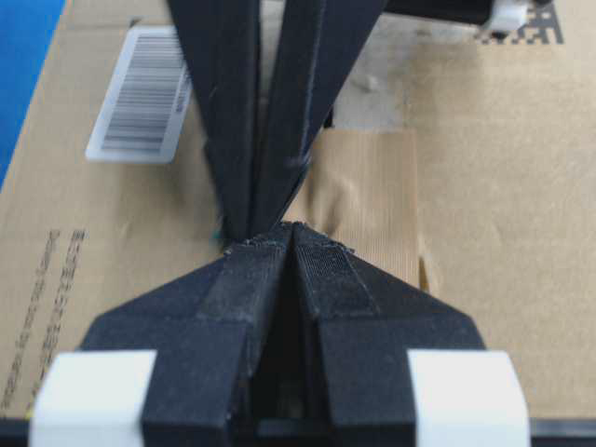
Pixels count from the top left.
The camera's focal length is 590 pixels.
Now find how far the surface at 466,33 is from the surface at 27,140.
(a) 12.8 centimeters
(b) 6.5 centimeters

a

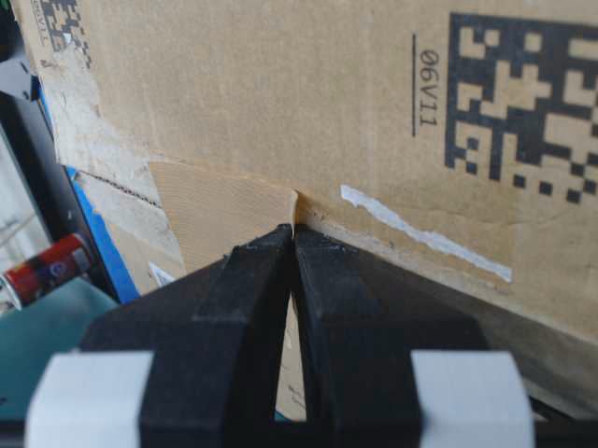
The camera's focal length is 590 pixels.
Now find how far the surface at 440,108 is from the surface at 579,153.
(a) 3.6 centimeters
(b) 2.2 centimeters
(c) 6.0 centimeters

b

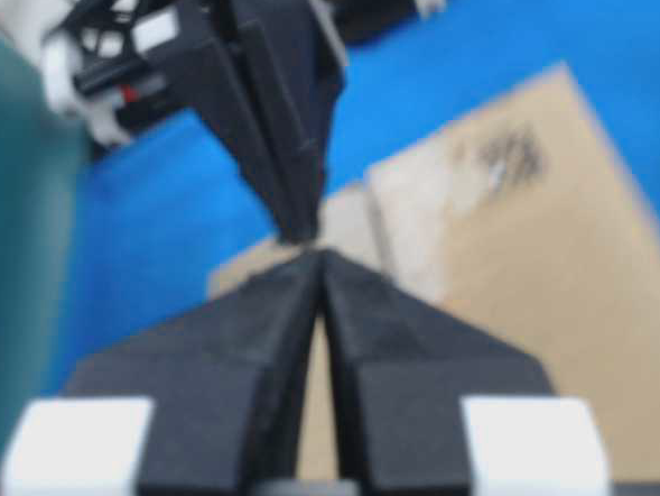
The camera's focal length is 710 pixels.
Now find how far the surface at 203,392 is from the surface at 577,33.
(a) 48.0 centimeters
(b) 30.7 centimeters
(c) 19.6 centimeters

a

